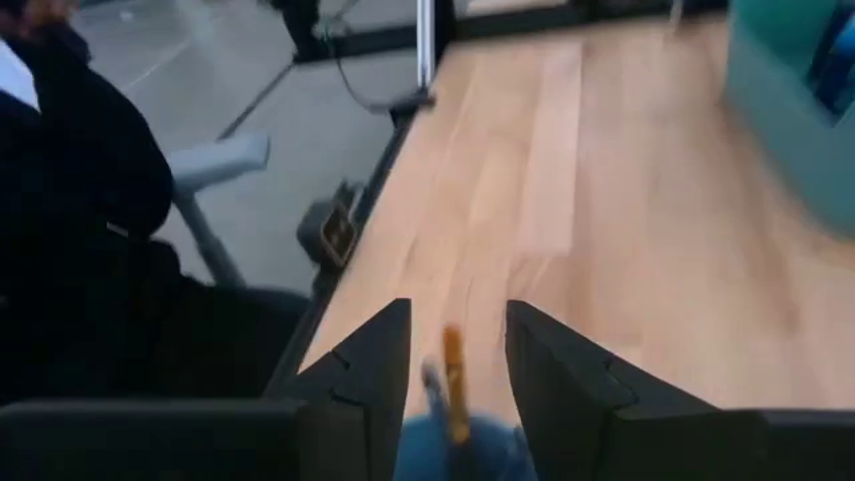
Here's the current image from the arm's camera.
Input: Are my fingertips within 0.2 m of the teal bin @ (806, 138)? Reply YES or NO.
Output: NO
